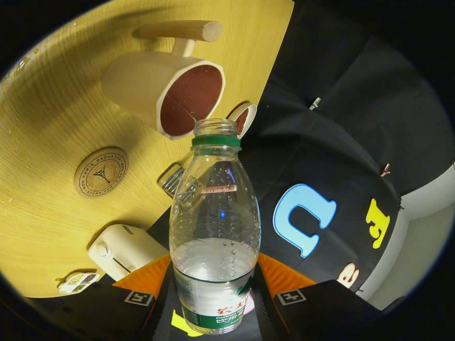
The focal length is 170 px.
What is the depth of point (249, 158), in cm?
73.6
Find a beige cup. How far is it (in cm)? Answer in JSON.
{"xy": [166, 86], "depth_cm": 10.0}
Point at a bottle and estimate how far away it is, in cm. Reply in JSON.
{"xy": [214, 213], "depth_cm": 9.4}
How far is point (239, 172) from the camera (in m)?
0.10
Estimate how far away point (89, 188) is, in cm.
20.7
